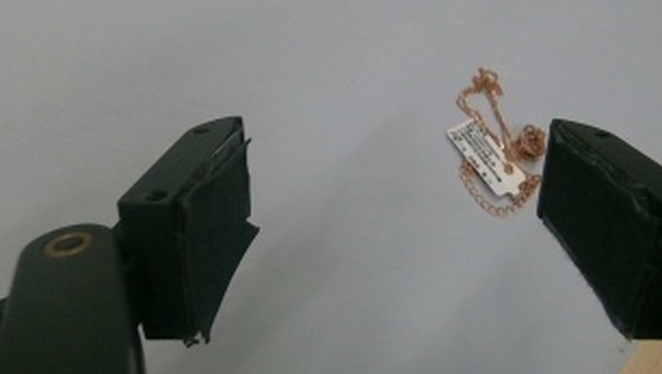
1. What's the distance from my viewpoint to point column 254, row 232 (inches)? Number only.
5.4
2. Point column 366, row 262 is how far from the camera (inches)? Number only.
5.7
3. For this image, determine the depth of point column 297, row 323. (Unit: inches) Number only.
5.3
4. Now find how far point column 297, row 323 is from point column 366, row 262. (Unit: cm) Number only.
2.7
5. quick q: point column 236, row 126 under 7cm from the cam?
No
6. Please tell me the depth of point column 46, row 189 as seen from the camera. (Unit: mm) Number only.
141
